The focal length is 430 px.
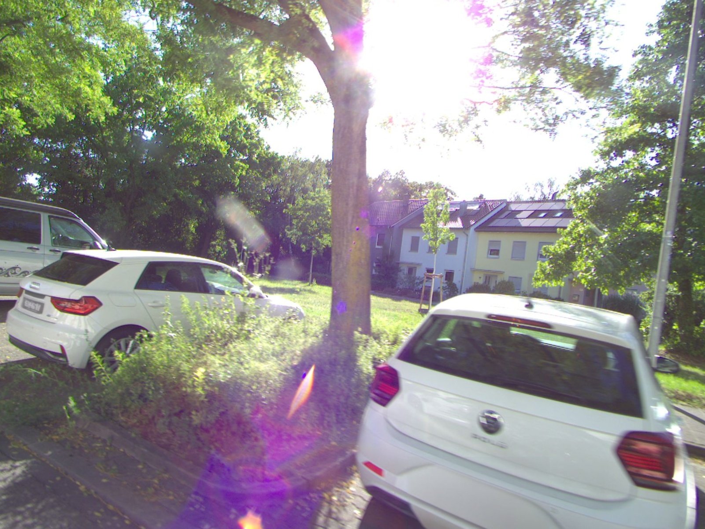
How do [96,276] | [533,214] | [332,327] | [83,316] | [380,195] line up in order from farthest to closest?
[380,195], [533,214], [332,327], [96,276], [83,316]

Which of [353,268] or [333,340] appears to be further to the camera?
[353,268]

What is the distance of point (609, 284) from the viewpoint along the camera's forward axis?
12.6 meters

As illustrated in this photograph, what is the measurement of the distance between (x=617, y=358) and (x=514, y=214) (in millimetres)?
38264

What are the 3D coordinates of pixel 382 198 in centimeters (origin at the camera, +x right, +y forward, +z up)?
(400, 5860, 846)

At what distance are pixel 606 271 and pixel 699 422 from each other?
296 inches

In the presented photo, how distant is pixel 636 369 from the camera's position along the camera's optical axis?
2.16 meters

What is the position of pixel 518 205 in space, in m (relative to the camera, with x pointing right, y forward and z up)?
(14.91, 39.66, 5.06)

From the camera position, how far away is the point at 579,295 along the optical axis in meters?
32.7

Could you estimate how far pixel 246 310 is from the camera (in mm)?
4844

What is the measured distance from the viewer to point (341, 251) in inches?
208

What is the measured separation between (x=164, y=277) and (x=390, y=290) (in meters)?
31.9

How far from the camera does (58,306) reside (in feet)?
13.8

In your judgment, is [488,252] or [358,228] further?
[488,252]

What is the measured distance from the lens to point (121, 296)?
14.8 feet

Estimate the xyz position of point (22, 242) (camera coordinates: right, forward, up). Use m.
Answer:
(-6.23, 8.05, 0.40)

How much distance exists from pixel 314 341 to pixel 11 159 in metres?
29.2

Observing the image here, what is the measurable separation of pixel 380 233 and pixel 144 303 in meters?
38.7

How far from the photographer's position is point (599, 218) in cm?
1410

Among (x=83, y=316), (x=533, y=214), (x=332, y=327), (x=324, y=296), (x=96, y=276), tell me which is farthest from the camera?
(x=533, y=214)

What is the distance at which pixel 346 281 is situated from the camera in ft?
17.4

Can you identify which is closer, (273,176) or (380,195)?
(273,176)

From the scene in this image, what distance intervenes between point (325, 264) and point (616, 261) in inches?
1445
